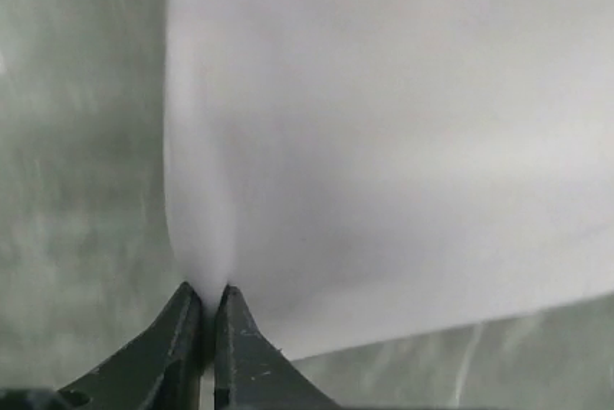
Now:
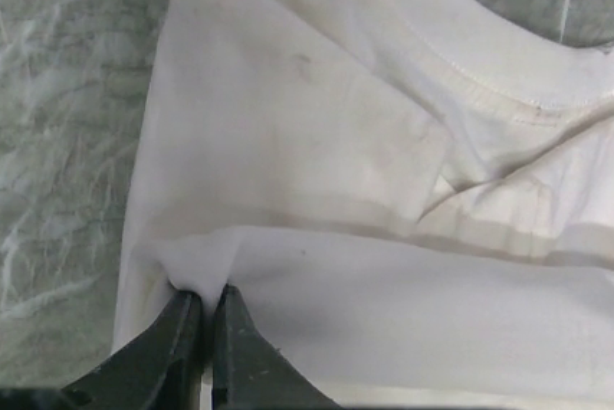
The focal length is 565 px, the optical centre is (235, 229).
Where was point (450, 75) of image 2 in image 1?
out of view
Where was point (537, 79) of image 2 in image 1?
out of view
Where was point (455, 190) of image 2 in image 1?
out of view
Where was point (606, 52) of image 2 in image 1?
out of view
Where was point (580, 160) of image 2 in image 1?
out of view
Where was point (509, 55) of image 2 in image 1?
out of view
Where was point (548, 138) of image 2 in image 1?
out of view
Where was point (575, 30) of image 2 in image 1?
out of view
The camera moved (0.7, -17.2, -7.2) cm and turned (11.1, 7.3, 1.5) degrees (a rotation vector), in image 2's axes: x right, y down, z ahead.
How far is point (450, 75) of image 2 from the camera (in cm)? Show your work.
Match in image 1: out of view, so can't triangulate
Estimated depth ≈ 18.8 cm
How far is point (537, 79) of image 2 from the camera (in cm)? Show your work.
Match in image 1: out of view, so can't triangulate
Estimated depth ≈ 20.0 cm
